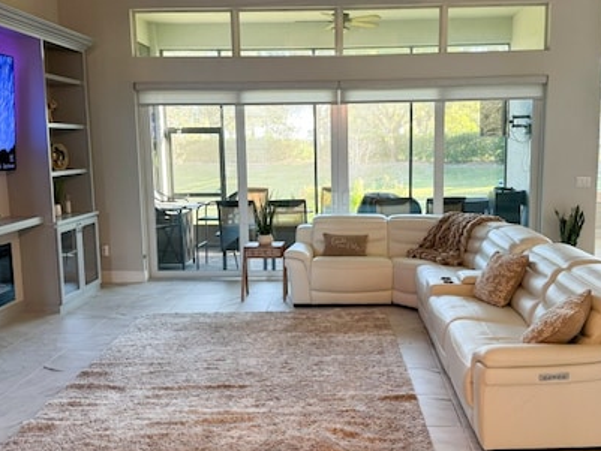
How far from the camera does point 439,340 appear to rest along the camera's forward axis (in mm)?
4255

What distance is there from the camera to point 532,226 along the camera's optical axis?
720 centimetres

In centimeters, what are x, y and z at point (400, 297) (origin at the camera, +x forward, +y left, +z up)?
(603, -99, -71)

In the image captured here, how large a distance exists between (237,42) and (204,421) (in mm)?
4818

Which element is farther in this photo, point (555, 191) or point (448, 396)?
point (555, 191)

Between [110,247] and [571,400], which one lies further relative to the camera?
[110,247]

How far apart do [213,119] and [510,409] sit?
535cm

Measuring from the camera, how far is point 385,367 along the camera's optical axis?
4.35 m

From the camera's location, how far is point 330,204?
7540 mm

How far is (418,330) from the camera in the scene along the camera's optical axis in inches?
207

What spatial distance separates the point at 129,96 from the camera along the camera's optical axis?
7.27 metres

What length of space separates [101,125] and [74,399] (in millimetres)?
4154

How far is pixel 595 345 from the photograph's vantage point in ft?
10.1

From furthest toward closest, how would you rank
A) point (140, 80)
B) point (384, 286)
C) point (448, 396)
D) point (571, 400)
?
point (140, 80) → point (384, 286) → point (448, 396) → point (571, 400)

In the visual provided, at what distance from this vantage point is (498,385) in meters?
3.03

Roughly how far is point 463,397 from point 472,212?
4.56 metres

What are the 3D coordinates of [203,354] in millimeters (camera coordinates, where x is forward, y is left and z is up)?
(4737, 734, -979)

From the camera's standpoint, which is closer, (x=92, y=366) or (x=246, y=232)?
(x=92, y=366)

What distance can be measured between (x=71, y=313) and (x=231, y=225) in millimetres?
2238

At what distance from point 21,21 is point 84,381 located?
3223mm

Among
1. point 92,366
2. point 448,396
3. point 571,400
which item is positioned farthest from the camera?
point 92,366

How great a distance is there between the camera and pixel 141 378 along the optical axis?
14.1ft

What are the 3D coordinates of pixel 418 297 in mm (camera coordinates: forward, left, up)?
(5606, -1083, -657)
